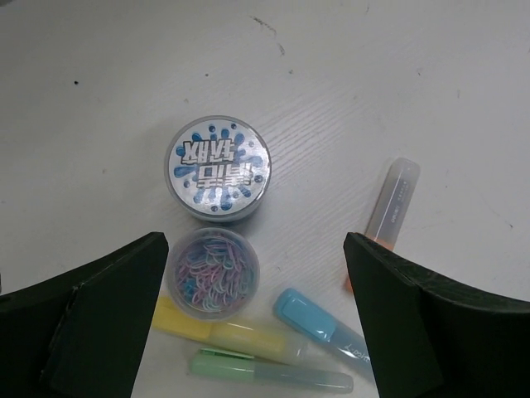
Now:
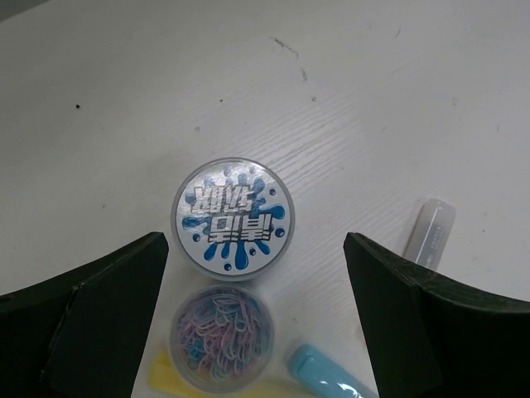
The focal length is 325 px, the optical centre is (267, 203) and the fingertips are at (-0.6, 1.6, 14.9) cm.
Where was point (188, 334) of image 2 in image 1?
[182, 275]
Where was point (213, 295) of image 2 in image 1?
[204, 242]
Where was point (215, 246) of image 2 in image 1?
[203, 191]
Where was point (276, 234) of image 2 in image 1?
[255, 179]
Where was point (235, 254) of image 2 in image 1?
[220, 198]
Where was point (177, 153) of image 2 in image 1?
[169, 122]
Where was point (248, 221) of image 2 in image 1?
[230, 169]
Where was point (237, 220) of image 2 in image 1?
[221, 168]
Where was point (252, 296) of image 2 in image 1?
[237, 239]
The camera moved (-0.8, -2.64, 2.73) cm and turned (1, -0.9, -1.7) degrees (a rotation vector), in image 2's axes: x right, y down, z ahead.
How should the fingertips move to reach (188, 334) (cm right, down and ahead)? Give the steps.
Same point in image 1: (182, 275)
Lens distortion: small
With the camera's turn undone = (182, 275) rotated by (-1, 0.9, 1.7) degrees = (185, 278)
Disparity in y = 278 - 334 = -56 px
Pixels from centre = 278 - 203 = 75 px
Depth = (focal length * move down - pixels from centre * move ahead) / disparity = (325 * (-2.64) - 75 * 2.73) / (-56) = (-858 - 204.75) / (-56) = -1062.75 / (-56) = 19.0 cm
Right of the camera = (x - centre x) * depth / focal length = (188 - 267) * 19.0 / 325 = -4.6 cm
Down from the camera = (y - centre y) * depth / focal length = (334 - 203) * 19.0 / 325 = 7.7 cm
From the fingertips = (right, down, depth) - fingertips = (-4.6, 7.7, 19.0) - (-0.6, 1.6, 14.9) = (-4.0, 6.1, 4.1) cm
Between the fingers? no
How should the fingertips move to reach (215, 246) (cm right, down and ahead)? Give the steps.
Same point in image 1: (203, 191)
Lens distortion: small
With the camera's turn undone = (203, 191) rotated by (-1, 0.9, 1.7) degrees = (209, 195)
Disparity in y = 195 - 246 = -51 px
Pixels from centre = 195 - 203 = -8 px
Depth = (focal length * move down - pixels from centre * move ahead) / disparity = (325 * (-2.64) - (-8) * 2.73) / (-51) = (-858 - (-21.84)) / (-51) = -836.16 / (-51) = 16.4 cm
Right of the camera = (x - centre x) * depth / focal length = (215 - 267) * 16.4 / 325 = -2.6 cm
Down from the camera = (y - centre y) * depth / focal length = (246 - 203) * 16.4 / 325 = 2.2 cm
From the fingertips = (right, down, depth) - fingertips = (-2.6, 2.2, 16.4) - (-0.6, 1.6, 14.9) = (-2.0, 0.6, 1.5) cm
Between the fingers? maybe
